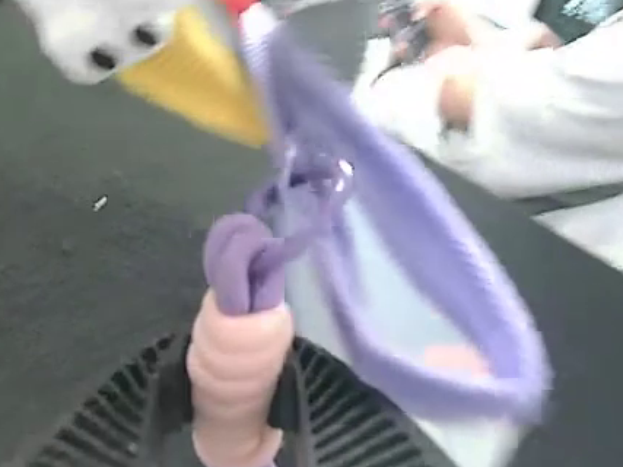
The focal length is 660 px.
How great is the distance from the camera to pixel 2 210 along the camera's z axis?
16.21 inches

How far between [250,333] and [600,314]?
0.36 meters

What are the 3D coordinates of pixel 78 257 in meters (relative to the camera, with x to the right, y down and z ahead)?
(-0.140, 0.014, 0.390)

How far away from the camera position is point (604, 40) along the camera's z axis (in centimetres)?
59.6

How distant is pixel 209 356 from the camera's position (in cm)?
11.6

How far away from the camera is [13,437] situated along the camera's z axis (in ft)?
0.98

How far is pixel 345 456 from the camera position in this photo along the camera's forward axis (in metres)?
0.10

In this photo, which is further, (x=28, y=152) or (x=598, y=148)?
(x=598, y=148)

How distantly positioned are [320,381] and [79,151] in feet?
1.33

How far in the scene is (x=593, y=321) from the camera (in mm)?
419

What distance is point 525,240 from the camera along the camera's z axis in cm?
47.3

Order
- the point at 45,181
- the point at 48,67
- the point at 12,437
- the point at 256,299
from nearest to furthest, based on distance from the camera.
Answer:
1. the point at 256,299
2. the point at 12,437
3. the point at 45,181
4. the point at 48,67

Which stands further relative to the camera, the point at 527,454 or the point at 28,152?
the point at 28,152

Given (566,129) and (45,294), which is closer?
(45,294)

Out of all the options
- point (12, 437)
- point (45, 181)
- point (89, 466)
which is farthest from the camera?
point (45, 181)

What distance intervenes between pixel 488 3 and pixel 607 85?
205.6 cm

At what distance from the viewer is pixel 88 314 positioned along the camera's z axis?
0.36 meters

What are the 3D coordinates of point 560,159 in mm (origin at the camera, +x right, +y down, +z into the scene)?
(221, -65, 603)

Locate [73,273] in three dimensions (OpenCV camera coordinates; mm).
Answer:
(-139, 23, 380)

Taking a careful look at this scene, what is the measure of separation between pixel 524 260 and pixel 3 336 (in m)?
0.33

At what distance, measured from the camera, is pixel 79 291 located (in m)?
0.37

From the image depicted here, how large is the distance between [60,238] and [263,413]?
0.32 meters

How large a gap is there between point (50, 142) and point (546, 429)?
0.38m
